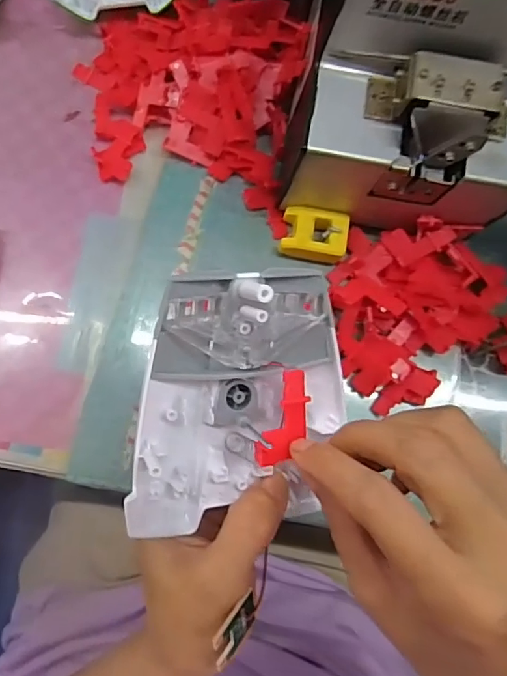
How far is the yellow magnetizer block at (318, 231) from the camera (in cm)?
32.8
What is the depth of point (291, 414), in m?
0.203
